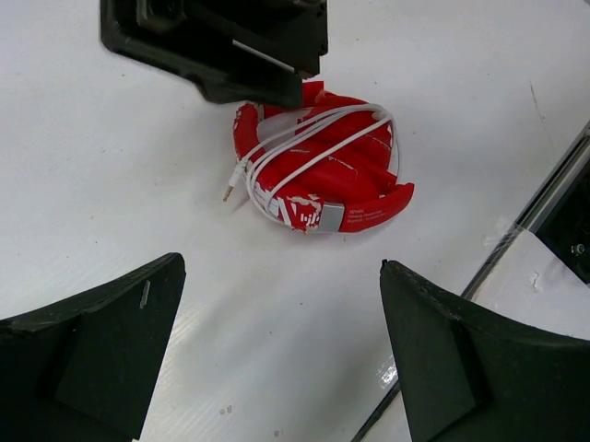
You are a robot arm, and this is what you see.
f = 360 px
Pixel (393, 389) appears at a camera distance of 284 mm.
Between pixel (459, 261) and pixel (70, 192), the nearer to the camera turns out to be pixel (70, 192).
Measured in 3D, the distance from pixel (70, 192) to pixel (325, 292) is 220 mm.
The z-distance from the camera to pixel (134, 293) is 108 mm.
The image puts pixel (325, 292) at a depth of 301 mm.
